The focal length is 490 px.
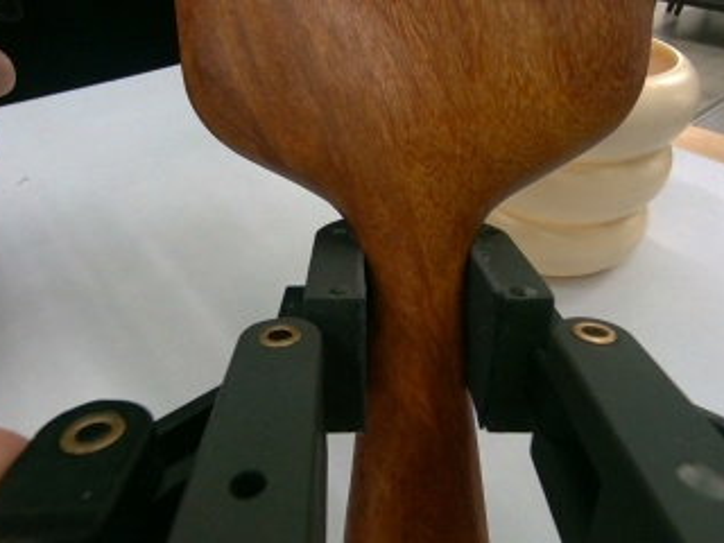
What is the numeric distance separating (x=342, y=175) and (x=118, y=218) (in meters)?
0.26

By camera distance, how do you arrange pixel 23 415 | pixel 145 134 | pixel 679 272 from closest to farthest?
pixel 23 415, pixel 679 272, pixel 145 134

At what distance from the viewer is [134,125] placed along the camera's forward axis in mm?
406

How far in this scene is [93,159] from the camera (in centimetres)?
36.4

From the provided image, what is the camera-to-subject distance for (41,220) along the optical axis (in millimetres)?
304

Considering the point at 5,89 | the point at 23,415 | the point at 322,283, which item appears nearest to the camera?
the point at 322,283

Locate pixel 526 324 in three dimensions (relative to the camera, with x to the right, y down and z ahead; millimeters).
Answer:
(26, 8, 77)

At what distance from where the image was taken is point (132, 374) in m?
0.21

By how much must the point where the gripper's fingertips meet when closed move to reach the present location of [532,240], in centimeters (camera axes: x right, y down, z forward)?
(7.1, -2.1, 12.2)

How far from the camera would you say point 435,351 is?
0.295 ft

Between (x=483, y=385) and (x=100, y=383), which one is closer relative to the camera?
(x=483, y=385)

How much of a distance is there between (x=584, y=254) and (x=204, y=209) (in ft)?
0.72

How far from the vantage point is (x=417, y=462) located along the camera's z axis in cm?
9.0

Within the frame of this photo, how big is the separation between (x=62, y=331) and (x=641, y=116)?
0.888ft

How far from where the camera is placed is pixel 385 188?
0.09 metres

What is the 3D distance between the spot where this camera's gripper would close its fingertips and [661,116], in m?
0.15

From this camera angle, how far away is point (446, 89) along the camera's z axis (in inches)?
3.28

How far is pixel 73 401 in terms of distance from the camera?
204 mm

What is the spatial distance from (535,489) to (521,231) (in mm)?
117

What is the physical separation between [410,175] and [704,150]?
1.356 feet

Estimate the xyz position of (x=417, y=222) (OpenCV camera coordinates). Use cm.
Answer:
(1.0, -0.9, 9.0)

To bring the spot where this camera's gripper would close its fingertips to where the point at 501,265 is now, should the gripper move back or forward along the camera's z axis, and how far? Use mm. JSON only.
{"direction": "back", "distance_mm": 26}

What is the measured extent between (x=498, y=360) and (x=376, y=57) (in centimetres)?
5.4

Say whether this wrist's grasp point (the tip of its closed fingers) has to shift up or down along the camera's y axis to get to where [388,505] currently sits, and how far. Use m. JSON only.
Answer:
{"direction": "down", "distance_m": 0.038}

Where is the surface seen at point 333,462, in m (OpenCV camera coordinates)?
(-0.010, 0.070, 0.180)

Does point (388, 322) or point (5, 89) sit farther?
point (5, 89)

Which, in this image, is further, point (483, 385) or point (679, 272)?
point (679, 272)
